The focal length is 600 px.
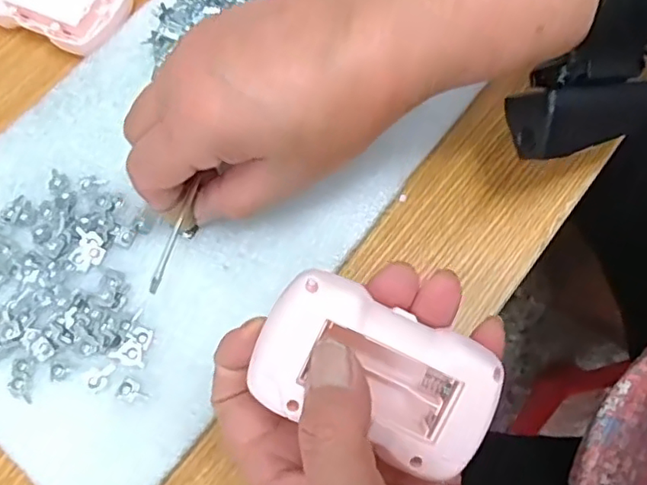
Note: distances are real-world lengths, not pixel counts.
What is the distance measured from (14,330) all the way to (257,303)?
113 millimetres

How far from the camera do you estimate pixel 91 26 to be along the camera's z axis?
345 mm

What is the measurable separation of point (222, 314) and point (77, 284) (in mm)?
71

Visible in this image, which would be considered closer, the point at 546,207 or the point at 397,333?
the point at 397,333

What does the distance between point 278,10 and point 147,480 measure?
20.1 centimetres

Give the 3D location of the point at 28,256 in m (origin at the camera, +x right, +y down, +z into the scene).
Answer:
(-0.144, 0.007, 0.293)

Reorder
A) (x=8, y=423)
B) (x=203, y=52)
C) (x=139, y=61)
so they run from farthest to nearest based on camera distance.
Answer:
(x=139, y=61) > (x=8, y=423) > (x=203, y=52)

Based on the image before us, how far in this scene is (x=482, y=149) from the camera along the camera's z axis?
31.2cm

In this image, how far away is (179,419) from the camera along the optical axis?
0.856 ft

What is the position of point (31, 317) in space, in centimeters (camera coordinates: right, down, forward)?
(-13.6, 3.5, 28.0)

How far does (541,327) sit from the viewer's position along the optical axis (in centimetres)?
103.7

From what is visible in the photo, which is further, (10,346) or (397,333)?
(10,346)

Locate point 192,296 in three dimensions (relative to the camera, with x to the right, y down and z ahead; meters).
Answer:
(-0.062, 0.026, 0.283)

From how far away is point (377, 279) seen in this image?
0.22 metres

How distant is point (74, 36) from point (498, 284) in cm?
27.1

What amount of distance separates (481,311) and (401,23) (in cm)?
13.6

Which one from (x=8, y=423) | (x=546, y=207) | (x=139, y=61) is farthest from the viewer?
(x=139, y=61)

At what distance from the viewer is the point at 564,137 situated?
25.0 cm

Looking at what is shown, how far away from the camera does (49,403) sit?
266 mm

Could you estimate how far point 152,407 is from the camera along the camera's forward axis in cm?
26.3

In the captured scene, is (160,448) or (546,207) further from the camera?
(546,207)

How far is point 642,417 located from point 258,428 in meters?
0.24

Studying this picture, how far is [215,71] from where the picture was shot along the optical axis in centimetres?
22.4
